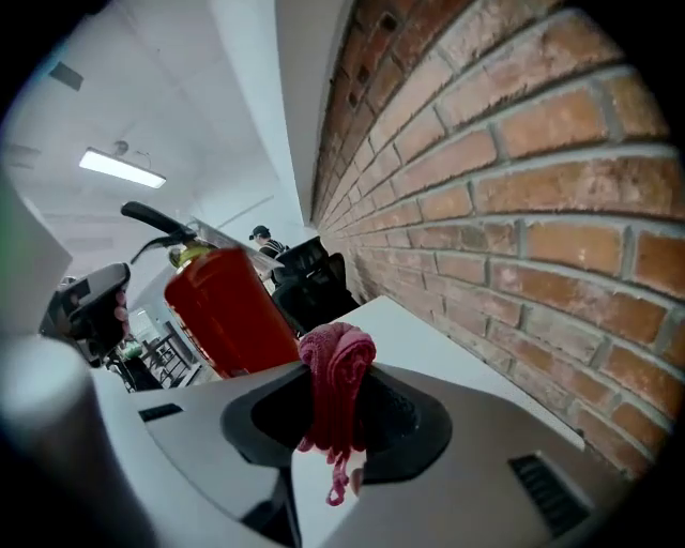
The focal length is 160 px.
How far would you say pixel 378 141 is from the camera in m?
0.275

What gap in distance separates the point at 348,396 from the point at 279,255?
0.774 metres

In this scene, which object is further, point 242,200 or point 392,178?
point 242,200

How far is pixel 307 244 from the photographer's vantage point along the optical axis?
2.677ft

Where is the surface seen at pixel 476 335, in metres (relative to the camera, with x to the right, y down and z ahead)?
(0.288, 0.109, 0.266)

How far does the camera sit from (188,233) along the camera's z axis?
0.166 meters

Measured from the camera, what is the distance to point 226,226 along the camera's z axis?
7.463ft

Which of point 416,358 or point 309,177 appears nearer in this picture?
point 416,358

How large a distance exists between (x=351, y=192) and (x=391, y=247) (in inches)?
10.08

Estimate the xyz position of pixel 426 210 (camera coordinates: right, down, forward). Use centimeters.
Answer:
(16.7, -13.6, 26.8)

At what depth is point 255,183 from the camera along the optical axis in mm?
2251

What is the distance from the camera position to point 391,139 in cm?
24.1

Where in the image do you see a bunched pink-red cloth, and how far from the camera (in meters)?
(336, 384), 0.086 meters

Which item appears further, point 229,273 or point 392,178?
point 392,178

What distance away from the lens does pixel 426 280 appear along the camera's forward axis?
381 mm

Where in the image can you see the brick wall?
[515,213]

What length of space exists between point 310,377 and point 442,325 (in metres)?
0.423

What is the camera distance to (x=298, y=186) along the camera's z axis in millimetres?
796

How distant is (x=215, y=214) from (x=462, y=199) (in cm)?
311.3
